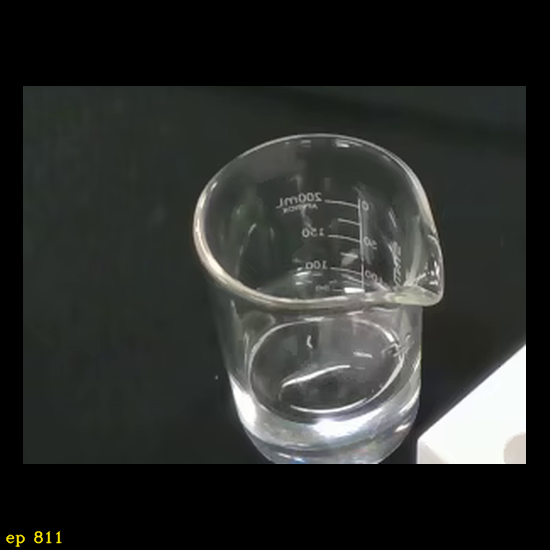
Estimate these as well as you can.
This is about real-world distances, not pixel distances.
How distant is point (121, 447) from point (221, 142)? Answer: 6.1 in
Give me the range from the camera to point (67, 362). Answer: 15.4 in
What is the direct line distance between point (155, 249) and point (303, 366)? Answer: 5.0 in
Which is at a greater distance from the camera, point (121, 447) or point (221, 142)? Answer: Point (221, 142)
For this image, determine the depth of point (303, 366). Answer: 12.4 in
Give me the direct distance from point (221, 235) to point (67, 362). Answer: 4.4 in
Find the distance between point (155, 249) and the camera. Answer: 16.7 in
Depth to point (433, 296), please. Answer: 11.0 in
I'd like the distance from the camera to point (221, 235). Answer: 12.1 in
